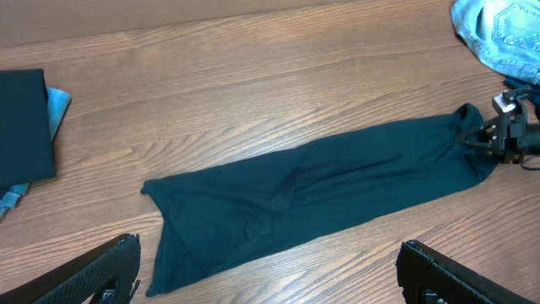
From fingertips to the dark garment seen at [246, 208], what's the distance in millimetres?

Something like 385 mm.

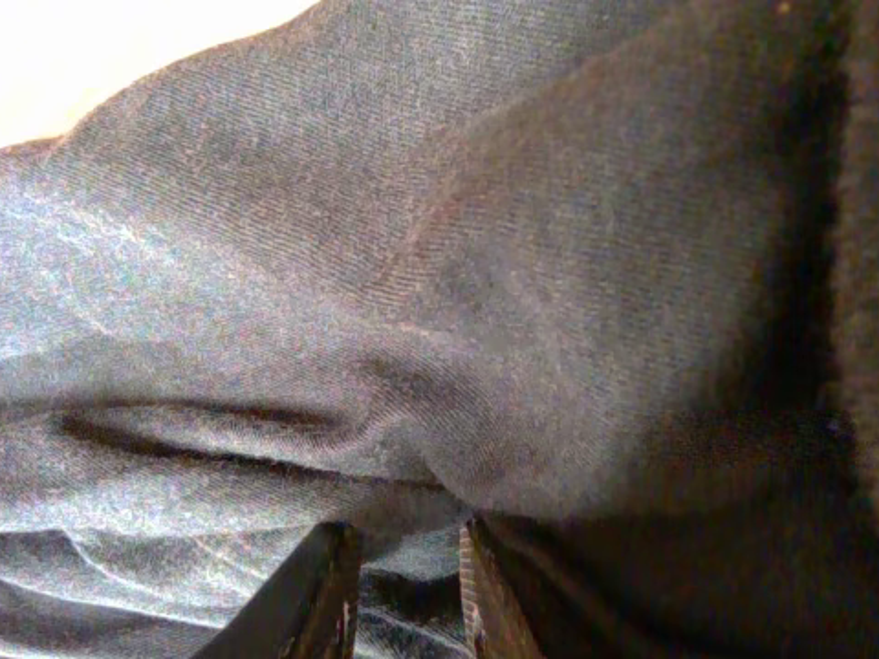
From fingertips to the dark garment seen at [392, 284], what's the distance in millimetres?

Something like 43 mm.

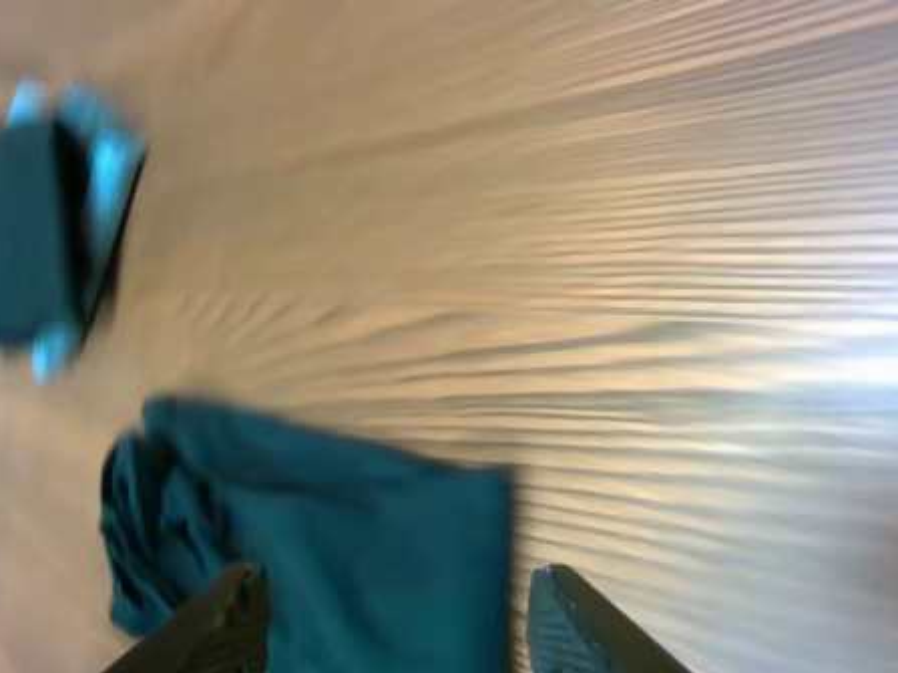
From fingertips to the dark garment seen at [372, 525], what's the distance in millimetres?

Something like 219 mm.

